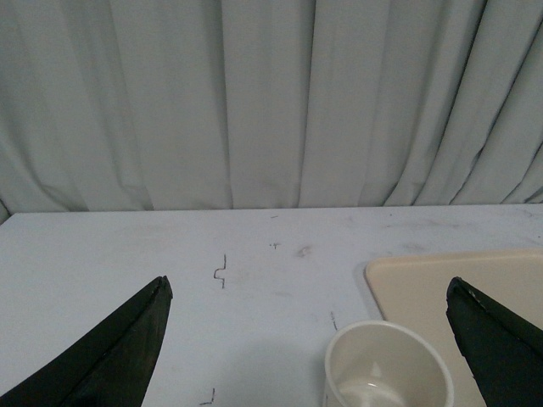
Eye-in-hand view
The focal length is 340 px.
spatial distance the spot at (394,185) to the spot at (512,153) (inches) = 7.5
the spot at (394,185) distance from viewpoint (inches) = 23.9
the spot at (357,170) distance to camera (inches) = 22.5
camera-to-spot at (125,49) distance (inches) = 17.2
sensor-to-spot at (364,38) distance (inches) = 17.5
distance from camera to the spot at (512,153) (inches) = 21.9
